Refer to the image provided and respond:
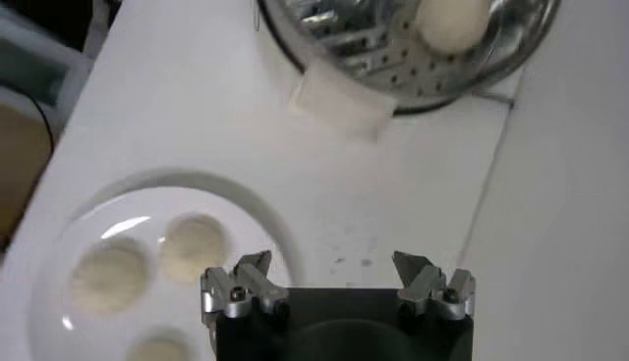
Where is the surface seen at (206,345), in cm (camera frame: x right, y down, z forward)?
(-15.4, 22.7, 44.2)

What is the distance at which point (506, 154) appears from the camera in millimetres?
518

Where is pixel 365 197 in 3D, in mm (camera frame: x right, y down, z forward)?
(71, 24, 491)

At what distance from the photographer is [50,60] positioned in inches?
33.40

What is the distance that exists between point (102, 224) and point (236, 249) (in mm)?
169

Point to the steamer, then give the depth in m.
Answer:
(394, 49), 0.343 m

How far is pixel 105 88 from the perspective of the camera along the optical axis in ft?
1.379

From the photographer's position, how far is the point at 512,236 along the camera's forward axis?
44.5 centimetres

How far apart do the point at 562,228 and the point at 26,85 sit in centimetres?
121.8

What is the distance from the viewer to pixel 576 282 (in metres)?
0.344

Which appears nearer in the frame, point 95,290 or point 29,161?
point 95,290

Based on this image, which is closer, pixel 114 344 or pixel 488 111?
pixel 114 344

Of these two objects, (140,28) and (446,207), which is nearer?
(140,28)

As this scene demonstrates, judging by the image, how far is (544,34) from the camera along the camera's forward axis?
0.976ft

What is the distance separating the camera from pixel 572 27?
1.634 ft

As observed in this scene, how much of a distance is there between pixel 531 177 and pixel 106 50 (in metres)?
0.606

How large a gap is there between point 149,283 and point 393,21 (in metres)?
0.442

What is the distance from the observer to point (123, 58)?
1.393 ft
